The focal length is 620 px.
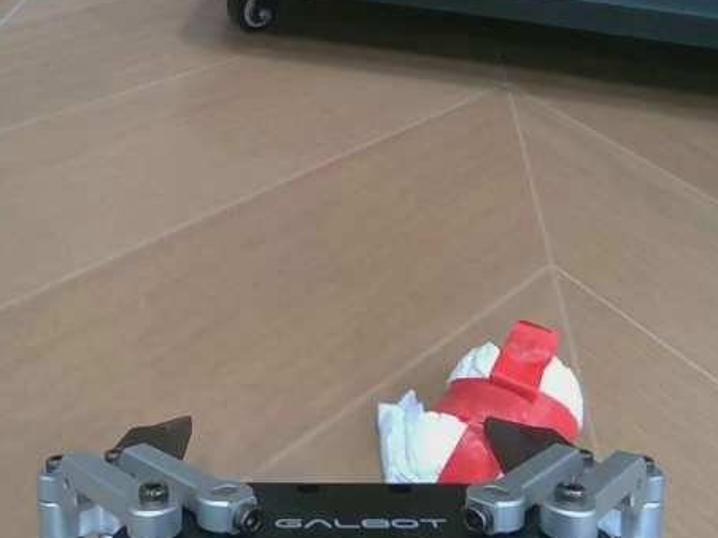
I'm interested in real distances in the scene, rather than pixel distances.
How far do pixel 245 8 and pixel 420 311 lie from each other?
30.2 centimetres

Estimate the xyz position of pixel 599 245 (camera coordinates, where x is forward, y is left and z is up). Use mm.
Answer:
(368, -137, 13)

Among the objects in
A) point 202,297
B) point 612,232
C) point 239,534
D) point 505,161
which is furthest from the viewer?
point 505,161

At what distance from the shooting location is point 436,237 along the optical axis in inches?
13.98

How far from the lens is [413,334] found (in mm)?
303

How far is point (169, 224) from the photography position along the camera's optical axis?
33.2cm

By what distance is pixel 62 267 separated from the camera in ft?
0.99

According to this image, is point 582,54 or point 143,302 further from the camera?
point 582,54

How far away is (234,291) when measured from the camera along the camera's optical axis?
306 mm

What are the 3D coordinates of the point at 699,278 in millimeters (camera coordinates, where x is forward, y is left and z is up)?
(359, -189, -6)

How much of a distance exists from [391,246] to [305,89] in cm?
16.4

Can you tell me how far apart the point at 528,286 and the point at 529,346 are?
105 mm

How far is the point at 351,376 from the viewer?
0.28m

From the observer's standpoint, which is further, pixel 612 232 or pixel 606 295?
pixel 612 232

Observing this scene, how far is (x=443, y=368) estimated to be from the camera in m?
0.29

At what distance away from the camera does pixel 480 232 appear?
362 millimetres

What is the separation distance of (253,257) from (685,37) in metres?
0.33
